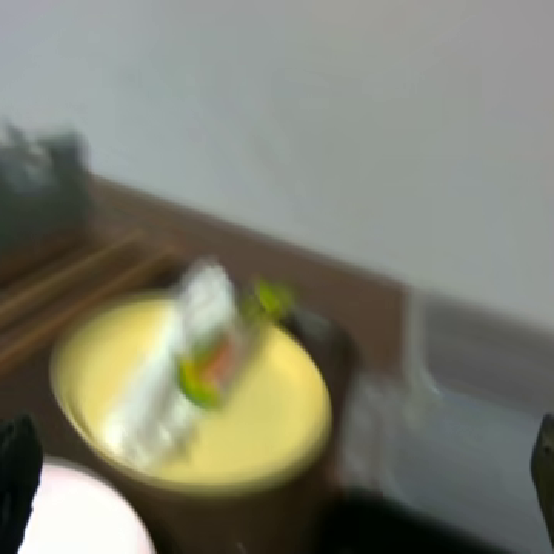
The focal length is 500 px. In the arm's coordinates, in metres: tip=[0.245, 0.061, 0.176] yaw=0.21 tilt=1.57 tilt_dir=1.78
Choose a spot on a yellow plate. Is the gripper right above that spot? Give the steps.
Yellow plate: at (259, 439)
Where the gripper would land: below the picture
Gap right in the picture ≈ 0.016 m
Gap up in the picture ≈ 0.185 m
Picture right, in the arm's axes = (cos(yaw), sin(yaw)) = (cos(0.21), sin(0.21)) = (0.978, 0.208)
Picture up, in the arm's axes = (-sin(yaw), cos(yaw)) = (-0.208, 0.978)
Move = gap right × picture right + gap up × picture up = 0.016 × (0.978, 0.208) + 0.185 × (-0.208, 0.978) = (-0.023, 0.184) m
New position = tip + move = (0.245, 0.061) + (-0.023, 0.184) = (0.222, 0.245) m
Distance to move = √((-0.023)² + 0.184²) = 0.185 m
Lined up (within 0.02 m)? 0.185 ≥ 0.02, so no
